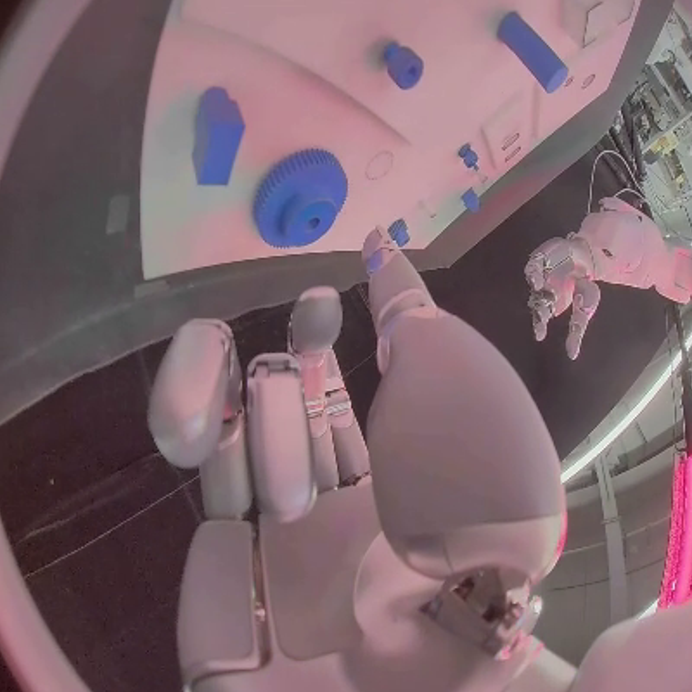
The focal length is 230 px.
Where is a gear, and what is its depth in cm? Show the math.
Location: (303, 198)
Edge pixels: (261, 237), (336, 162)
Apparent size = sqrt((336 - 261)**2 + (237 - 162)**2) = 106 px
Real size ~ 5.7 cm
Distance = focal length * real size / apparent size = 230 * 5.7 / 106 = 12.4 cm
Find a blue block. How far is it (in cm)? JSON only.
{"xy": [217, 134], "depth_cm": 5.1}
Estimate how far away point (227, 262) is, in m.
0.143
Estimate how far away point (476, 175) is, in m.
0.251
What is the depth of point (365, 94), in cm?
8.4
